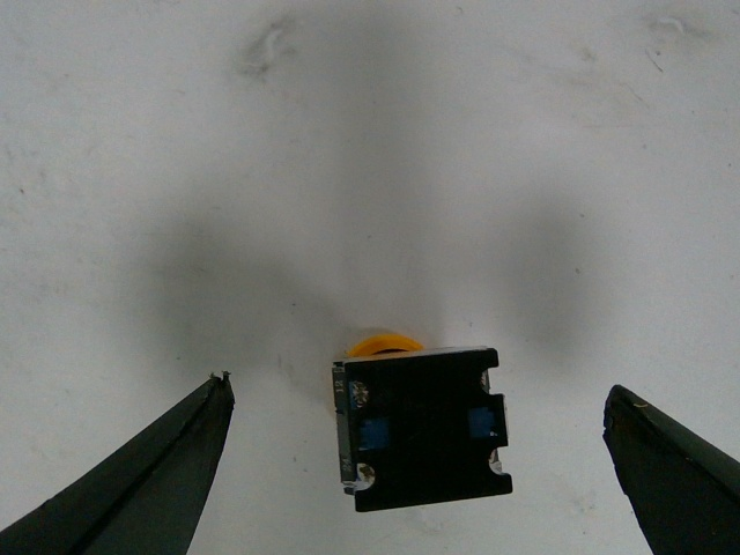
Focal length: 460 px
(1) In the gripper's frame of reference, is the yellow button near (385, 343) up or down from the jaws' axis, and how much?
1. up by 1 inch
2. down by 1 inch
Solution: 2. down by 1 inch
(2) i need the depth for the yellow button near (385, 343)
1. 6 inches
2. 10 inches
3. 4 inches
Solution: 1. 6 inches
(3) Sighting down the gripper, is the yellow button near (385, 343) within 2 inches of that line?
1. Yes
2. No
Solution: 1. Yes
